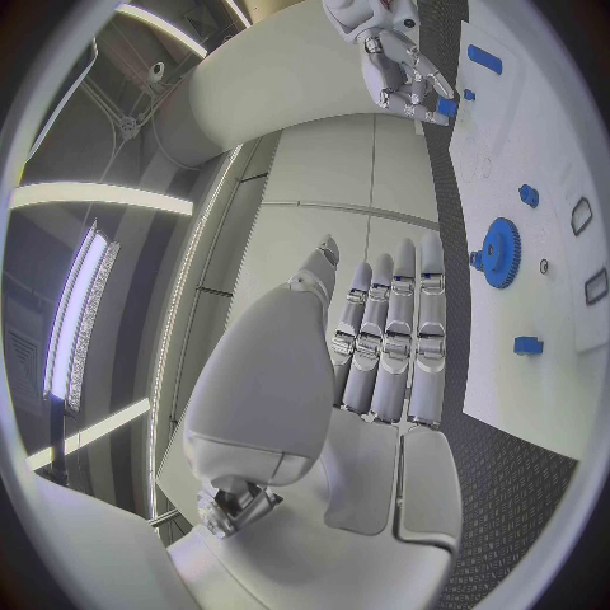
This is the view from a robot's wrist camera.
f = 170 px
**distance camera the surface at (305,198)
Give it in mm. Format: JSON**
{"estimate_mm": 1092}

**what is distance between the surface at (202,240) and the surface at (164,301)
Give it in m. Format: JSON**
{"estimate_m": 0.642}

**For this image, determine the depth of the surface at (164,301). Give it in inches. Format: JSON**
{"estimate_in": 50.7}

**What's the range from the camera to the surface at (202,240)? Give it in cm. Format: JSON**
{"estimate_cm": 158.5}

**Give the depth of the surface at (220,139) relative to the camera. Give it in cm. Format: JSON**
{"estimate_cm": 126.8}

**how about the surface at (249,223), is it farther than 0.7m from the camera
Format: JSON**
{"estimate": true}

